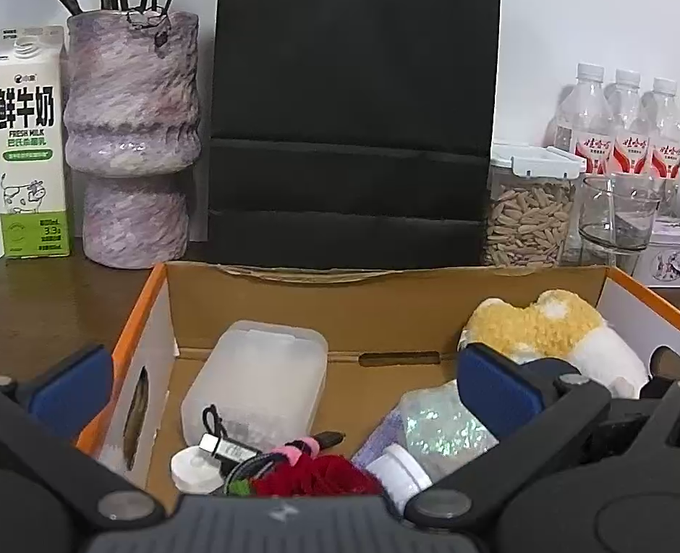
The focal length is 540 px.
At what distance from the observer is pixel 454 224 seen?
50.5cm

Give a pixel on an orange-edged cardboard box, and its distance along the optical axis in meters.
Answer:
(384, 301), 0.364 meters

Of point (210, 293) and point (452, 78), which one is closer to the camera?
point (210, 293)

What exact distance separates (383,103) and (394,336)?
0.212 metres

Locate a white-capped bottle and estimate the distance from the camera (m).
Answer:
[400, 467], 0.214 m

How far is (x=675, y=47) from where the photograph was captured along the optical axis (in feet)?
1.878

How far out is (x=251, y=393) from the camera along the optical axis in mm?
270

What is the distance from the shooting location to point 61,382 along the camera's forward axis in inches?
4.45

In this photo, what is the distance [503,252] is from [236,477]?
39.8cm

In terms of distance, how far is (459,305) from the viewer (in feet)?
1.225

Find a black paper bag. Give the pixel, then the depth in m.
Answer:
[353,91], 0.455 m

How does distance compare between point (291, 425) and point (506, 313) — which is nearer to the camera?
point (291, 425)

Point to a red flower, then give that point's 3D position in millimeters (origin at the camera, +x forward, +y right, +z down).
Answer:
(316, 475), at (206, -8, 80)

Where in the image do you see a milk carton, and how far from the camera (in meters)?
[30, 158], 0.457 meters

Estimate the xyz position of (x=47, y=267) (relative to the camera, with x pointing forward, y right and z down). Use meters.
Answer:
(0.479, -0.288, -0.003)

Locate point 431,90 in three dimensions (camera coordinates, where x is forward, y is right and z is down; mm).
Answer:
(456, 84, -163)

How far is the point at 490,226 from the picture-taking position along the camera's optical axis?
52.4cm

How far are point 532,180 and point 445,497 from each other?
1.598 feet

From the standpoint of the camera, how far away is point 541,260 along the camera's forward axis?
0.544 m

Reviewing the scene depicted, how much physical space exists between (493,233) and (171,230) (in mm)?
318

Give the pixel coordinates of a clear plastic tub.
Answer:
(255, 378)

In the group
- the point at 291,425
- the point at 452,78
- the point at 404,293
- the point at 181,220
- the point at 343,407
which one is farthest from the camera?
the point at 181,220

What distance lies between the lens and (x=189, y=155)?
0.476 m
